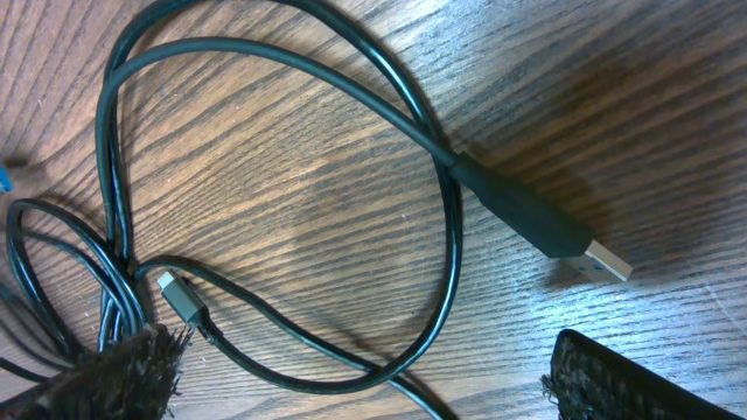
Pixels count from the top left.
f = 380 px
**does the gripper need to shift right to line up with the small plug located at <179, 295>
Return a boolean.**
False

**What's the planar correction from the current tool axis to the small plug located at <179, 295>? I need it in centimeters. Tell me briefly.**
The gripper should go 8.8 cm left and 3.8 cm down.

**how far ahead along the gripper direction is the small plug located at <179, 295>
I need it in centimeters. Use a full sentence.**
The along-axis distance from the fingertips to the small plug located at <179, 295> works out to 6.9 cm.

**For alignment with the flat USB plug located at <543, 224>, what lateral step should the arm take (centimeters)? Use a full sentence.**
The left/right displacement of the flat USB plug located at <543, 224> relative to the tool tip is 4.2 cm right.

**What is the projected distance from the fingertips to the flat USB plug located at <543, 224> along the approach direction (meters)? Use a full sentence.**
Moving straight along its axis, the tool tip reaches the level of the flat USB plug located at <543, 224> after 0.010 m.

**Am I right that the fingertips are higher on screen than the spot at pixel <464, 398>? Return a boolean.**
True.

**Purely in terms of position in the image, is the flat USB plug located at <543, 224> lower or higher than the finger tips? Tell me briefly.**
The flat USB plug located at <543, 224> is higher in the image.

